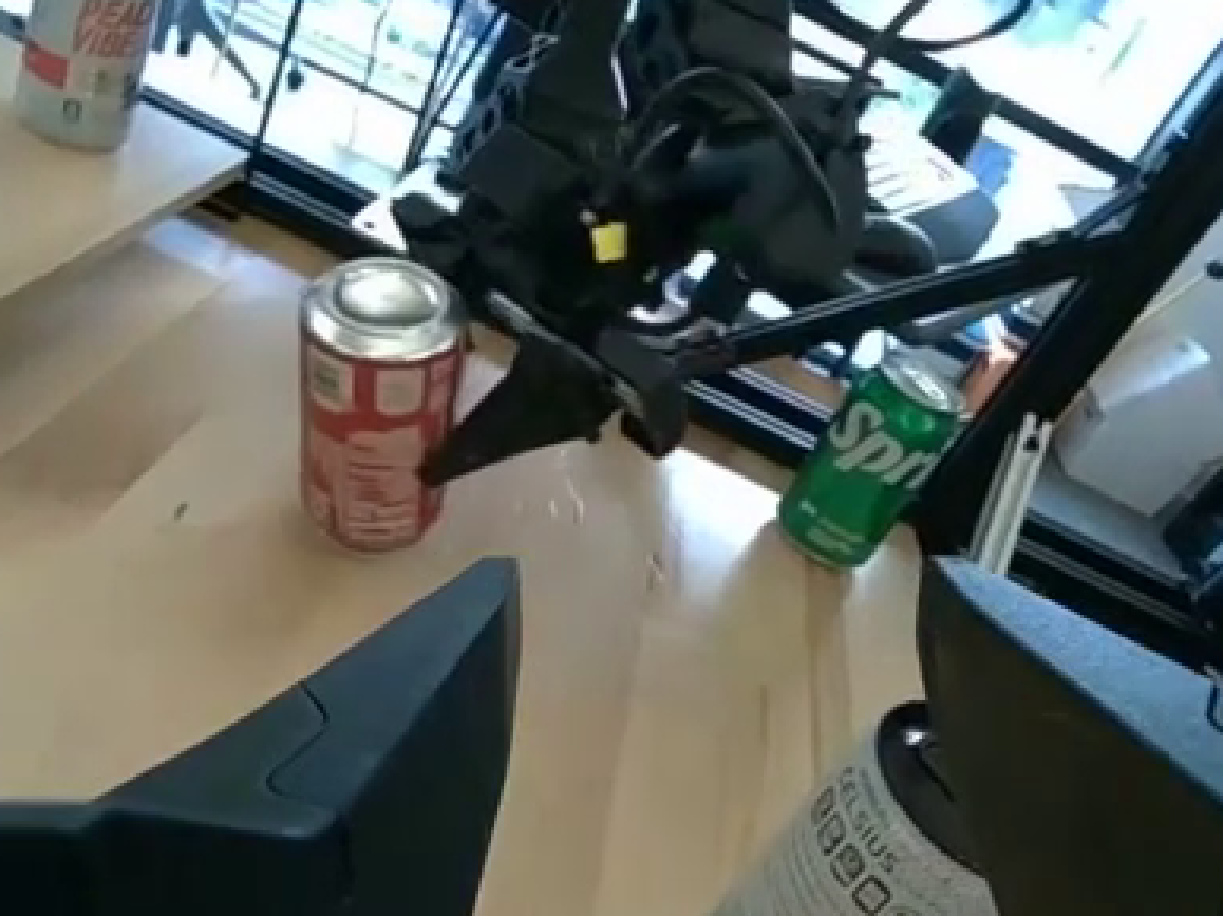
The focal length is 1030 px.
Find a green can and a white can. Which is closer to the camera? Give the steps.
Green can: pixel (898, 423), depth ≈ 57.0 cm
White can: pixel (860, 904), depth ≈ 25.5 cm
Comparison: 25.5 < 57.0
Answer: white can
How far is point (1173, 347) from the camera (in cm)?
329.7
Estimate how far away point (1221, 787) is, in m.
0.060
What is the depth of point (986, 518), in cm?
66.2
